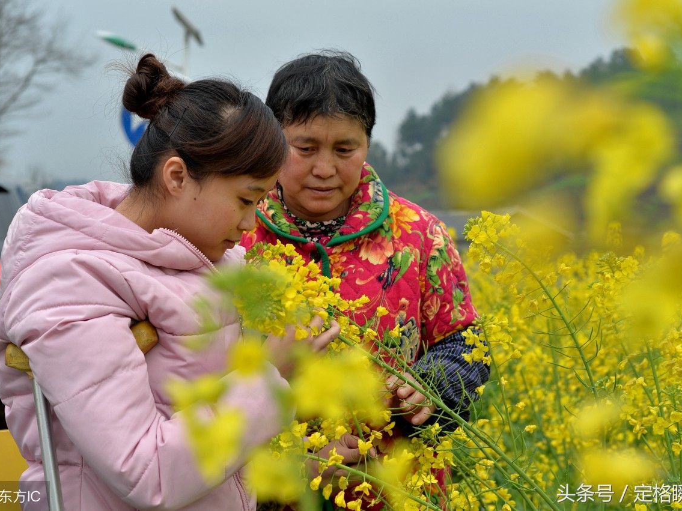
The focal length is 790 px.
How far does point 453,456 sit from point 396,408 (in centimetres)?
15

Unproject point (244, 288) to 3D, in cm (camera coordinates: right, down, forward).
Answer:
(-8, 3, 66)

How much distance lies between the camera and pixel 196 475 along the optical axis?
3.74ft

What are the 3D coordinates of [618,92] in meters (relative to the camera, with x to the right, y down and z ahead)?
(0.15, -0.09, 0.41)

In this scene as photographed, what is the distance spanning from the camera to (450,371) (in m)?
1.60

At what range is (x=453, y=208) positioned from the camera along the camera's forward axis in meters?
0.47

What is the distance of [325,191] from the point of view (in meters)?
1.76

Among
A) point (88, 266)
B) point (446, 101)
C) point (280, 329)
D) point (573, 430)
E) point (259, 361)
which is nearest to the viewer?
point (259, 361)

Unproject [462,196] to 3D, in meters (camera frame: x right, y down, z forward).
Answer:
(0.06, -0.03, 0.42)

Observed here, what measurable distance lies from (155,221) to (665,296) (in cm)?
111

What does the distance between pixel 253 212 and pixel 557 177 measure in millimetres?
1033

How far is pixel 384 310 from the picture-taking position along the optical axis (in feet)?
4.46

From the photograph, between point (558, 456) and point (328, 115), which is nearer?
point (328, 115)

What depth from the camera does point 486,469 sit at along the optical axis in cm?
144

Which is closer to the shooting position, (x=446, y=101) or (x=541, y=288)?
(x=446, y=101)

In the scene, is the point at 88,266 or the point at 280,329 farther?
the point at 88,266

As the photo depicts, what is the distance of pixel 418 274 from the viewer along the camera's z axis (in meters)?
1.77

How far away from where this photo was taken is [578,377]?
1.38 meters

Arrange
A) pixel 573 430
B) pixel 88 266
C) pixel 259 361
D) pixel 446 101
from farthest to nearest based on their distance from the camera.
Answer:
1. pixel 573 430
2. pixel 88 266
3. pixel 446 101
4. pixel 259 361

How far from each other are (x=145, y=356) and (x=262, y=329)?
0.46 m

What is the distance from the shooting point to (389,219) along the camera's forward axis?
181 centimetres

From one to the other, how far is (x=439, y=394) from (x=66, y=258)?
2.12ft

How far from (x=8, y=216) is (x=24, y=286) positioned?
12.7 feet
